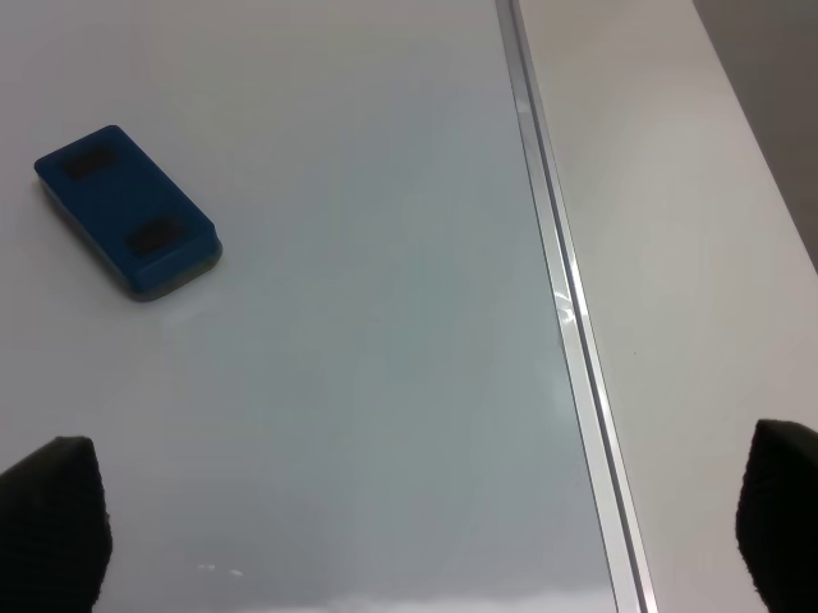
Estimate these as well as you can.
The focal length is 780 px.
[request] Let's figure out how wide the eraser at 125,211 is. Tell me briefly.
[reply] Approximately 5.7 cm.
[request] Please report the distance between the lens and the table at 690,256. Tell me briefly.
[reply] That's 46.5 cm.
